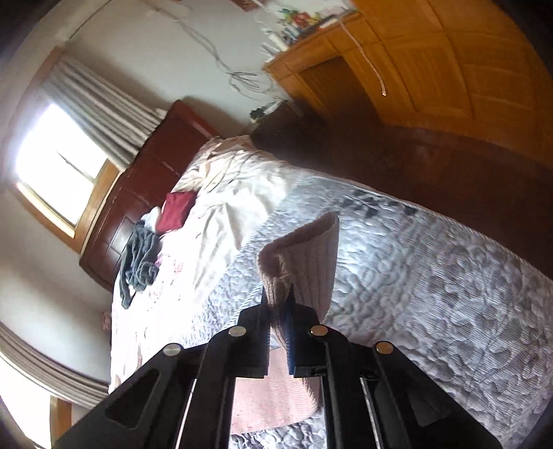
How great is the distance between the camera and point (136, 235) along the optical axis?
4.220 ft

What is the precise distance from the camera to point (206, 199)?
101.0cm

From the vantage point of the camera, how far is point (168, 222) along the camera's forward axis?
1170 millimetres

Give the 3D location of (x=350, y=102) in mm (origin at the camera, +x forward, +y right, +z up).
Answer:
(1408, 606, 1082)

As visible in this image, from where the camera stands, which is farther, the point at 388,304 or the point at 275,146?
the point at 275,146

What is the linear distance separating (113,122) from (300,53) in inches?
58.78

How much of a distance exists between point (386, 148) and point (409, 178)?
318 millimetres

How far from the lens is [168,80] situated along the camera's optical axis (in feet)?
4.056

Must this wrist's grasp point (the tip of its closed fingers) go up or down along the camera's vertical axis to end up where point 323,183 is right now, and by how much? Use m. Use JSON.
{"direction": "up", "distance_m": 0.153}

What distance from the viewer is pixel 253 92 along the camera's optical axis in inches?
61.44

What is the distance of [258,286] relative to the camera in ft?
1.389

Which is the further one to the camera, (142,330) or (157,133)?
(157,133)

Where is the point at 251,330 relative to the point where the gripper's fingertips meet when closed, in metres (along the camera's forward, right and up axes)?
(-0.044, -0.012, -0.004)

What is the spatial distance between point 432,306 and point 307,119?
1.782m

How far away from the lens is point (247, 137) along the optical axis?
1.335m

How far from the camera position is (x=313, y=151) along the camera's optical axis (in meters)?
1.563

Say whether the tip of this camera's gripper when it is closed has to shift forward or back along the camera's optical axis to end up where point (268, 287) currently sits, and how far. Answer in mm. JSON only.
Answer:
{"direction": "back", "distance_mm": 27}

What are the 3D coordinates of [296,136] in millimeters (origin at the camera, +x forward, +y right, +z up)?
(1491, 151, 757)

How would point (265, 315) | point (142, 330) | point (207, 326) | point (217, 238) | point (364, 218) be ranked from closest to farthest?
point (265, 315), point (364, 218), point (207, 326), point (217, 238), point (142, 330)

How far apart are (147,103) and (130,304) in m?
1.546

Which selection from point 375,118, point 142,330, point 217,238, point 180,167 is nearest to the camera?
point 217,238

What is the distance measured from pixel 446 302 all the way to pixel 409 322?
0.052 m

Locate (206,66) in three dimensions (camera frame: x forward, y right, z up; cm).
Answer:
(131.1, -59.5, 143.8)

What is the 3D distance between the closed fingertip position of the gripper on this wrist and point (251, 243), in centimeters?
41.6

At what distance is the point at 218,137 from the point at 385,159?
117.2cm

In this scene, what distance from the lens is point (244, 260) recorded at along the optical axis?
0.516 metres
